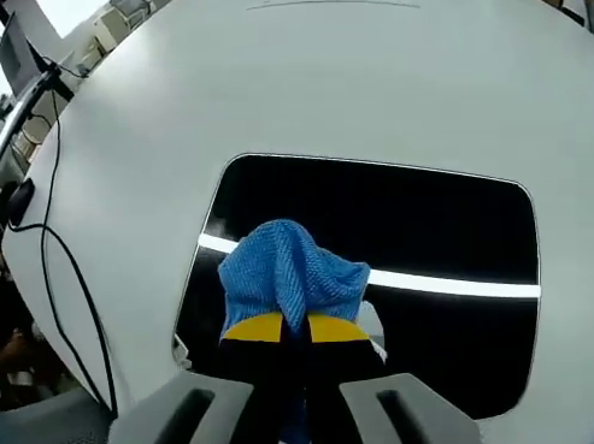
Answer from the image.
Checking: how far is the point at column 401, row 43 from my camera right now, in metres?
0.218
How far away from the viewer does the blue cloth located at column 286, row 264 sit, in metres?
0.110
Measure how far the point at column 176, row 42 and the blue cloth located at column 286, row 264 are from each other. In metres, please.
0.425
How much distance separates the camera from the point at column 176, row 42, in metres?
0.312
